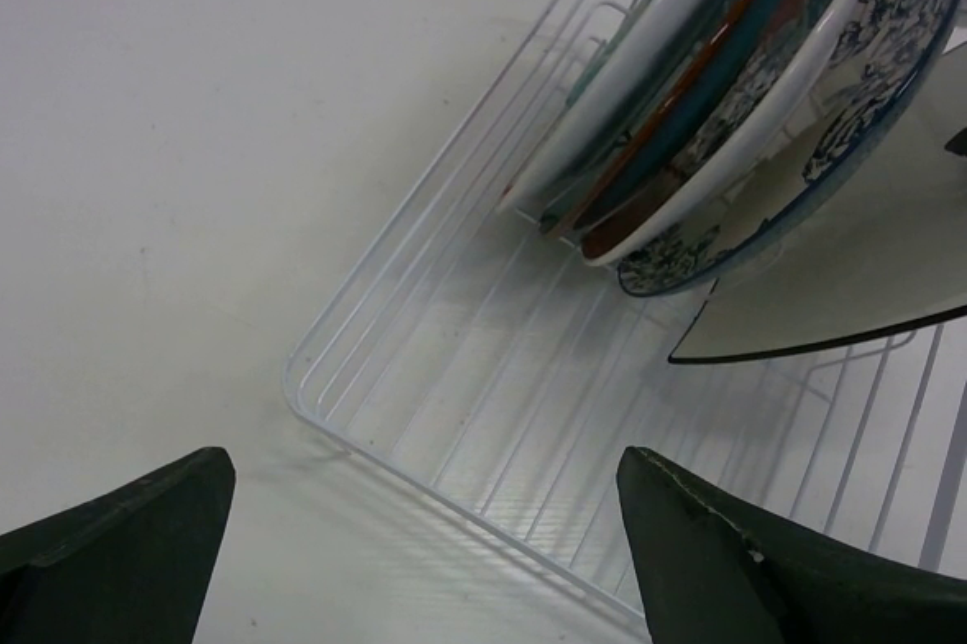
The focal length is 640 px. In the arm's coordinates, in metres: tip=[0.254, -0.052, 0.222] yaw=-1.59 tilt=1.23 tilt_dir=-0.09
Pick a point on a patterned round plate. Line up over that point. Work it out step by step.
Patterned round plate: pixel (889, 50)
Spot straight below the gripper: (367, 553)
Gap right in the picture ≈ 0.212 m
Gap up in the picture ≈ 0.200 m
Picture right, in the arm's axes = (cos(yaw), sin(yaw)) = (cos(-1.59), sin(-1.59)) = (-0.019, -1.000)
Picture up, in the arm's axes = (-sin(yaw), cos(yaw)) = (1.000, -0.019)
Move = gap right × picture right + gap up × picture up = 0.212 × (-0.019, -1.000) + 0.200 × (1.000, -0.019) = (0.196, -0.216) m
Target = tip + move = (0.254, -0.052) + (0.196, -0.216) = (0.450, -0.268) m
Distance to move = √(0.196² + (-0.216)²) = 0.292 m
Lined up already (within 0.02 m)? 0.292 ≥ 0.02, so no
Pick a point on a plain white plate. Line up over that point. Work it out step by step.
Plain white plate: pixel (749, 140)
Spot straight below the gripper: (367, 553)
Gap right in the picture ≈ 0.145 m
Gap up in the picture ≈ 0.154 m
Picture right, in the arm's axes = (cos(yaw), sin(yaw)) = (cos(-1.59), sin(-1.59)) = (-0.019, -1.000)
Picture up, in the arm's axes = (-sin(yaw), cos(yaw)) = (1.000, -0.019)
Move = gap right × picture right + gap up × picture up = 0.145 × (-0.019, -1.000) + 0.154 × (1.000, -0.019) = (0.151, -0.148) m
Target = tip + move = (0.254, -0.052) + (0.151, -0.148) = (0.405, -0.200) m
Distance to move = √(0.151² + (-0.148)²) = 0.211 m
Lined up already (within 0.02 m)? 0.211 ≥ 0.02, so no
